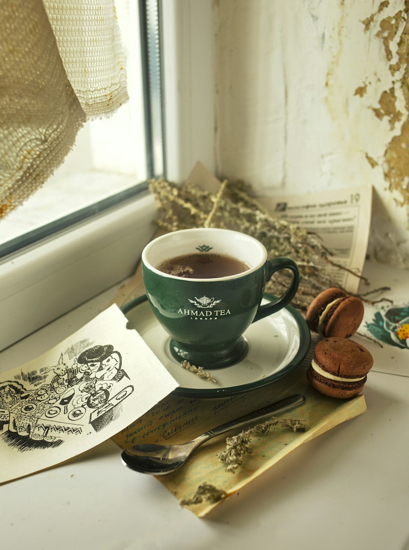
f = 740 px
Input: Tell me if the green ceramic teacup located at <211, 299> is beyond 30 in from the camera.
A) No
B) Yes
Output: A)
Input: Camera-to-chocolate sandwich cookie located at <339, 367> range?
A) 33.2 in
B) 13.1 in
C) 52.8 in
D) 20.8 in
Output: D)
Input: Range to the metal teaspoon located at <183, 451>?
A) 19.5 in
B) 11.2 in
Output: A)
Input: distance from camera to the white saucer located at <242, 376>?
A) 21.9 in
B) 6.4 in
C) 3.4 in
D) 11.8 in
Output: A)
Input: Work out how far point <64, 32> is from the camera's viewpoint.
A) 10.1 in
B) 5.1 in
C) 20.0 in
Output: C)
